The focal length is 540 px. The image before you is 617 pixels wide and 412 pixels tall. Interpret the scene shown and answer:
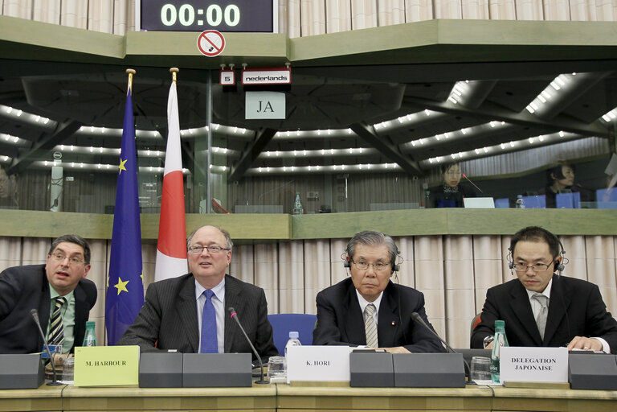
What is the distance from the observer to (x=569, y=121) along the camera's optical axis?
179 inches

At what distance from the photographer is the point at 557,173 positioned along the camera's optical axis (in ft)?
14.7

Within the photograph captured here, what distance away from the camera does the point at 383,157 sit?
4586mm

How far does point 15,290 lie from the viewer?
2855 millimetres

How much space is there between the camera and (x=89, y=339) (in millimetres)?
2340

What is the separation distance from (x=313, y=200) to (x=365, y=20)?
1.60 meters

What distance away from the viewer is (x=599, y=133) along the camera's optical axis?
4.54 metres

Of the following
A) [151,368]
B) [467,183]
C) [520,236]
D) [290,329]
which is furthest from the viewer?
[467,183]

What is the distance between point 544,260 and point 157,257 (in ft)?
8.99

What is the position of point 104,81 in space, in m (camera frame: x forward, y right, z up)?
(4.73, -1.77, 1.08)

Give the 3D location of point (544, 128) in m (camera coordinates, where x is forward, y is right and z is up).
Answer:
(4.52, 1.95, 0.64)

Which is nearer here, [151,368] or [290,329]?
[151,368]

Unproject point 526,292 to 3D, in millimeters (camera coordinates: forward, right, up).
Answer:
(2768, 1108, -439)

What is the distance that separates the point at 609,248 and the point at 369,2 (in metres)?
2.83

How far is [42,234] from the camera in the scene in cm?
429

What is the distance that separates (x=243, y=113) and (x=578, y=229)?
2925 millimetres

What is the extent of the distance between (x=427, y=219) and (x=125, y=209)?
2359mm

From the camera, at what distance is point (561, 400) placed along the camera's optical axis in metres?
1.77

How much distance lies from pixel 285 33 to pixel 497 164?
81.5 inches

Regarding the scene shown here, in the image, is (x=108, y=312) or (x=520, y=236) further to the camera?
(x=108, y=312)

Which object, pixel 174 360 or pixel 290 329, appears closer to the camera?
pixel 174 360

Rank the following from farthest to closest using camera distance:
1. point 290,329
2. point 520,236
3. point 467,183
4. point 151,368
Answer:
point 467,183 → point 290,329 → point 520,236 → point 151,368

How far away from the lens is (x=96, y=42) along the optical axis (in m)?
4.44
